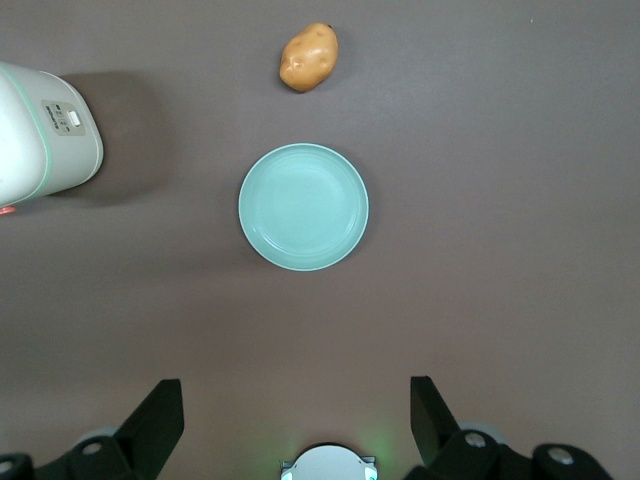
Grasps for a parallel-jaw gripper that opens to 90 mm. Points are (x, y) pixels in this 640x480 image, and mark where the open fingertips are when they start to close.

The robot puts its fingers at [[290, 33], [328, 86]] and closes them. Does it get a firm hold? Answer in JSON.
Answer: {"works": true}

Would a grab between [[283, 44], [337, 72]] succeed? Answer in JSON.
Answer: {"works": true}

